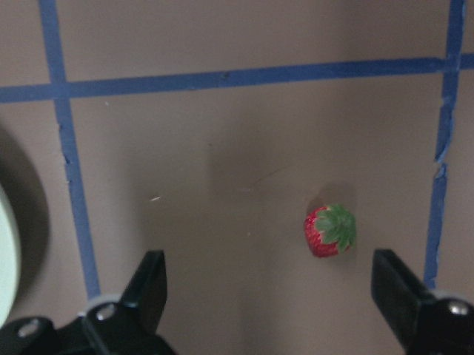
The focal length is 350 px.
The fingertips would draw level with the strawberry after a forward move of 3 in.
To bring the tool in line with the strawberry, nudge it right.
